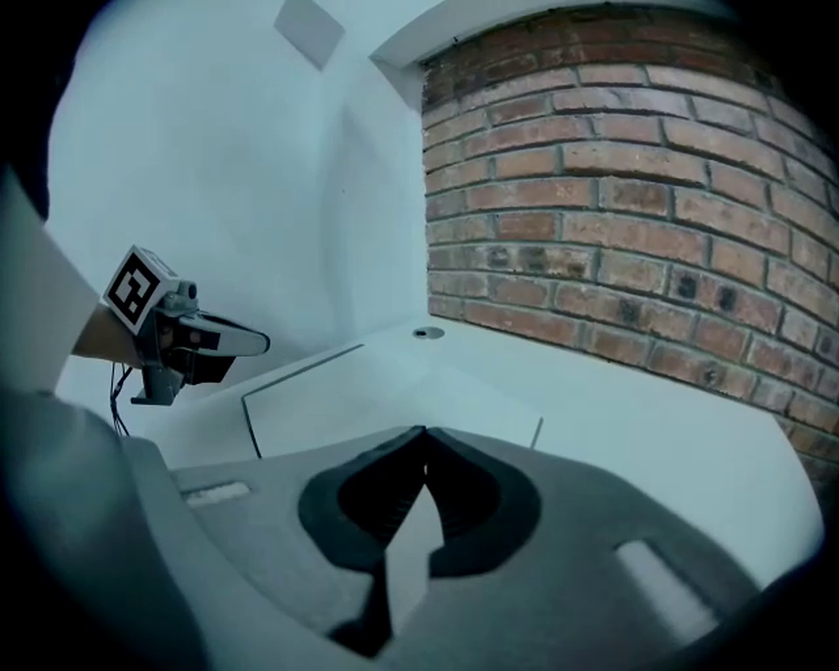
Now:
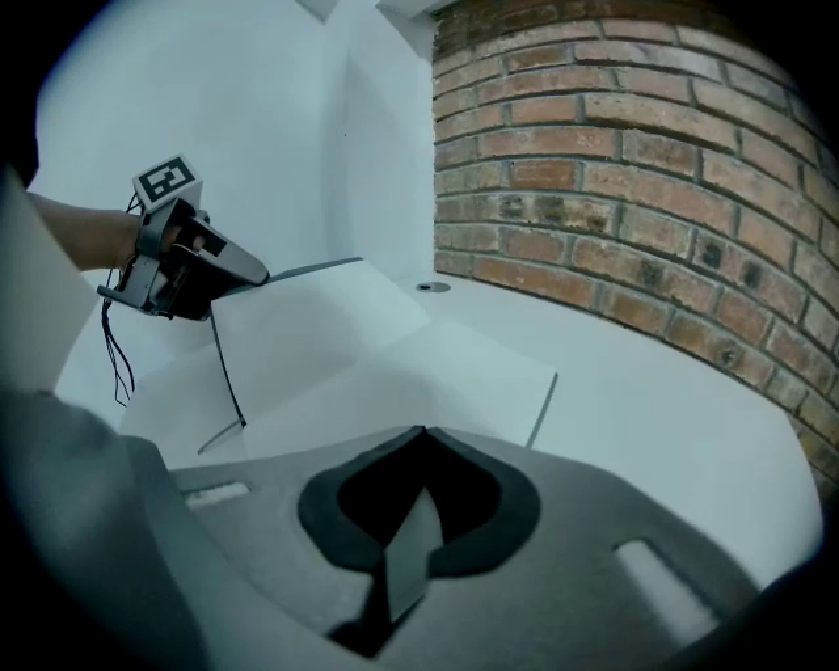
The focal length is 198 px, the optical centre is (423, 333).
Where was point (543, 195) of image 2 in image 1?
[526, 246]
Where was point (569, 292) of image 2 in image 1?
[554, 333]
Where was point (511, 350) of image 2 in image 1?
[502, 398]
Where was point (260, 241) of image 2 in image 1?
[265, 293]
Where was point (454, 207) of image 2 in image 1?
[444, 256]
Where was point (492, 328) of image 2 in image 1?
[484, 376]
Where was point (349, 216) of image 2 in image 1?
[348, 269]
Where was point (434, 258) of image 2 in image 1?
[428, 302]
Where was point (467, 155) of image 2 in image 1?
[455, 207]
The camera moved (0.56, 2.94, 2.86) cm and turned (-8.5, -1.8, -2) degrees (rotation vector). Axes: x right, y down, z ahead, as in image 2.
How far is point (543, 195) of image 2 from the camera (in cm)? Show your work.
In image 1: (526, 246)
Lens distortion: too large to triangulate
Depth by eye ≈ 25.8 cm
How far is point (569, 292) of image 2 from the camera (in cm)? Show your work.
In image 1: (554, 333)
Lens distortion: too large to triangulate
Depth by eye ≈ 29.0 cm
